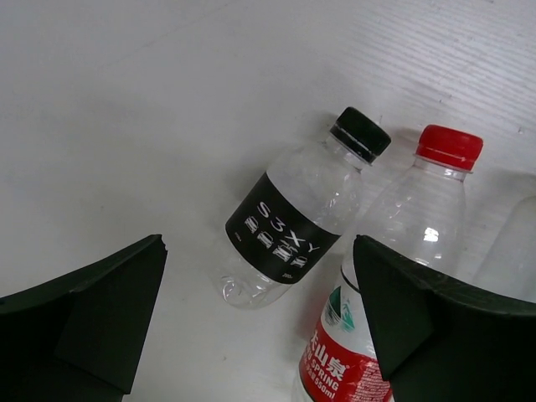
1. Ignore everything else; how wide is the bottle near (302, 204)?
The bottle near (302, 204): about 6 centimeters.
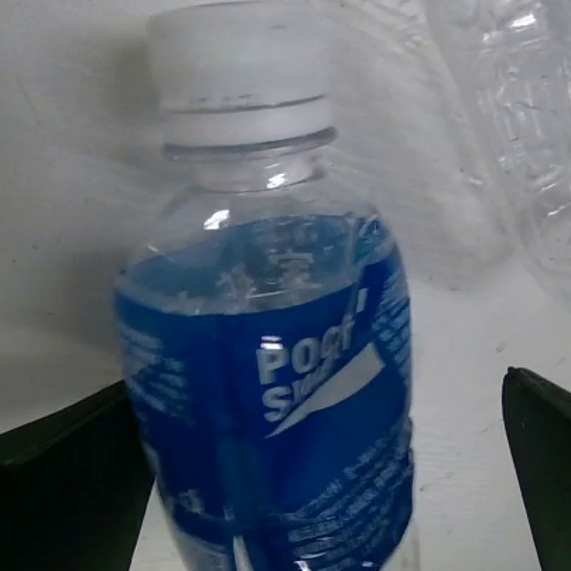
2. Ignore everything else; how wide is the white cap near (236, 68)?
The white cap near (236, 68): about 4 centimeters.
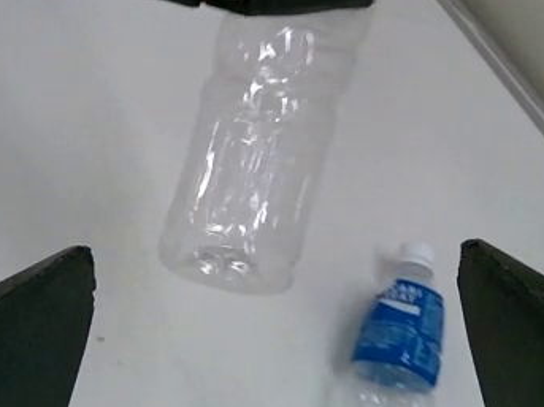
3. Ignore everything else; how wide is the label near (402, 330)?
The label near (402, 330): about 6 centimeters.
